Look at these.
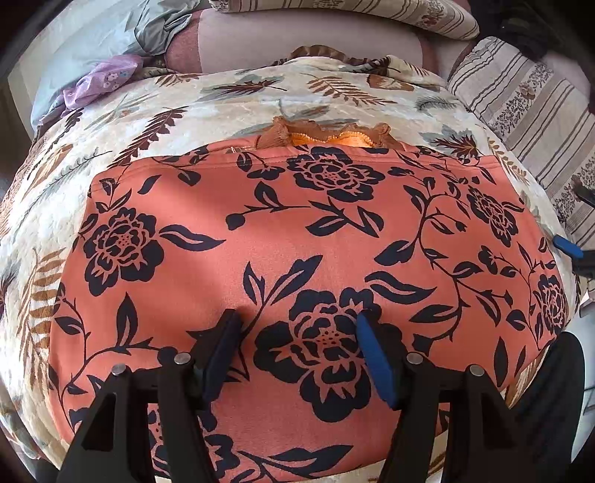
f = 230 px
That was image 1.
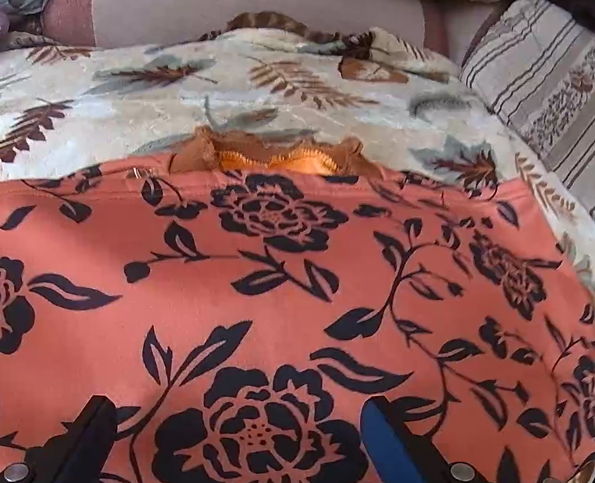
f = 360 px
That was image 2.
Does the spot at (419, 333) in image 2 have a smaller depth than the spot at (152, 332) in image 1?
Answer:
No
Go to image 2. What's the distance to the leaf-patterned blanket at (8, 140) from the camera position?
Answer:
About 24.2 cm
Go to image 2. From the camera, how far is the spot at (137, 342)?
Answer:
About 12.2 cm
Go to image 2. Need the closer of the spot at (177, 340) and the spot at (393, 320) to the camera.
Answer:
The spot at (177, 340)
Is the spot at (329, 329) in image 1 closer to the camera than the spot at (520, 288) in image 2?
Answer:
Yes
